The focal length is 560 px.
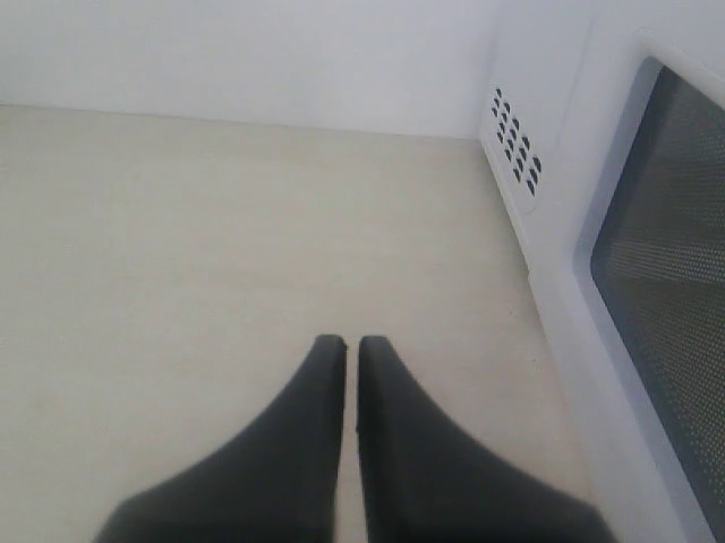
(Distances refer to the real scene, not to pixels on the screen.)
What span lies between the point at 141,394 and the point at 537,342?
0.847ft

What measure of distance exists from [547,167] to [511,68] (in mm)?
162

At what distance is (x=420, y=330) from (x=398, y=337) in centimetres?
1.8

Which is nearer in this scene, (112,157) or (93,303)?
(93,303)

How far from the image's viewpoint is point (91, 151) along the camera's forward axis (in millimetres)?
591

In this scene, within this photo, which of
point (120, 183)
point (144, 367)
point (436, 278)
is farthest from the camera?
point (120, 183)

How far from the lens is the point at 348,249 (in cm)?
46.7

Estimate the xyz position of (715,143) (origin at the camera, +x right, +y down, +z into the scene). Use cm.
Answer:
(13.9, -4.1, 22.1)

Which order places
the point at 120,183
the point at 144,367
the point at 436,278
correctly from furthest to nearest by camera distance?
1. the point at 120,183
2. the point at 436,278
3. the point at 144,367

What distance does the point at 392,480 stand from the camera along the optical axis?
65mm

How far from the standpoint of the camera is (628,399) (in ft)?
0.860

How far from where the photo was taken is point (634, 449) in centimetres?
25.4

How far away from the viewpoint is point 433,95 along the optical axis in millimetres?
626

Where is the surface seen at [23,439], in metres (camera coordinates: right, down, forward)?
(-0.181, 0.104, 0.303)

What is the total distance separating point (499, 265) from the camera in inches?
18.09

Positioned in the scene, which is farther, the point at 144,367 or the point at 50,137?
the point at 50,137

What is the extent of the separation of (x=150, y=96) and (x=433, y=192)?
0.349m

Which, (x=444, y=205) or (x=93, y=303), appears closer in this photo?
(x=93, y=303)

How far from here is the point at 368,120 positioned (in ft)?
2.128

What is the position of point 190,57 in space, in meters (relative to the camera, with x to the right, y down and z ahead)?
(-0.186, -0.208, 0.616)

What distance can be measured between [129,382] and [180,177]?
0.266 metres

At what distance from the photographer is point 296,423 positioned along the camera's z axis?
3.12 inches

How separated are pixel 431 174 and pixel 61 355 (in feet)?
1.250
